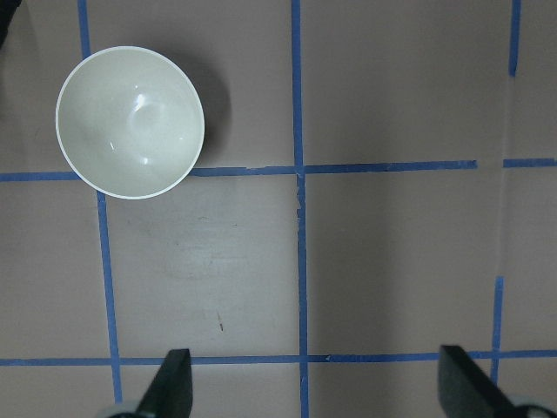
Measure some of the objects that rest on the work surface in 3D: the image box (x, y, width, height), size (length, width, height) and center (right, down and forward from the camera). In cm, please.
- white bowl: [56, 46, 149, 153]; [14.8, 14.0, 6.6]; [-15.1, -9.0, 44.1] cm

